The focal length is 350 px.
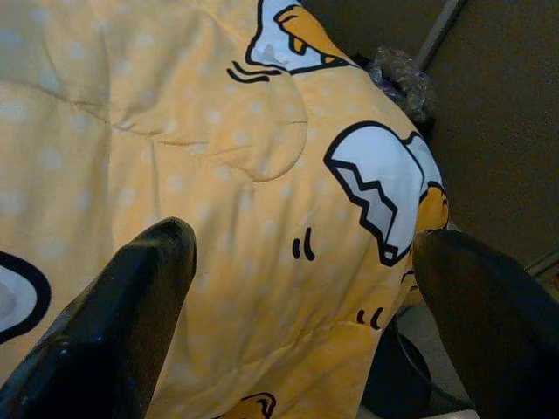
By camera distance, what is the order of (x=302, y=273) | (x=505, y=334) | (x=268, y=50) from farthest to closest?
(x=268, y=50), (x=302, y=273), (x=505, y=334)

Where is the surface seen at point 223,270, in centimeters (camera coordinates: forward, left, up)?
(22.9, 3.7, -4.2)

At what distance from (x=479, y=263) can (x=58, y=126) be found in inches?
8.34

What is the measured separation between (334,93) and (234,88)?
0.319 ft

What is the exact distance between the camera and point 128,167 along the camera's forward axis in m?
0.212

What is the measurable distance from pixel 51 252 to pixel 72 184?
0.038 metres

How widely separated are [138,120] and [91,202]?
0.201ft

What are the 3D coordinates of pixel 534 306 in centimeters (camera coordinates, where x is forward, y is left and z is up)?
(6.3, -4.6, -1.8)

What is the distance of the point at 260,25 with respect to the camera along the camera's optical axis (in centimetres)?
33.0

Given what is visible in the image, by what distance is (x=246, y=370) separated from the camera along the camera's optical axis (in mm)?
307

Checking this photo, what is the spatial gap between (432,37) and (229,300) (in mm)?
1096

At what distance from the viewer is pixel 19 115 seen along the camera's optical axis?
182 mm

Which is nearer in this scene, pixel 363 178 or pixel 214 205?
pixel 214 205

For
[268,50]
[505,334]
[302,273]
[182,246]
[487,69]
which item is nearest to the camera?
[505,334]

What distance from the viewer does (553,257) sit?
3.158 ft

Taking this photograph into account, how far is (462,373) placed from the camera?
81 millimetres

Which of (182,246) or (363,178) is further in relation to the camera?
(363,178)

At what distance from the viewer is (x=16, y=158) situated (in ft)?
0.574

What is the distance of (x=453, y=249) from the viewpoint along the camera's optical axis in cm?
8.5

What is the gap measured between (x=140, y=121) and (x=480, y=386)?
0.221 meters

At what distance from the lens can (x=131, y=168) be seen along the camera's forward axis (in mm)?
213

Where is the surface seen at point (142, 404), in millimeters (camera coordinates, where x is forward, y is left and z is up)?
(70, 28, -40)

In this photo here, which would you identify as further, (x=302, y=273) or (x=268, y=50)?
(x=268, y=50)
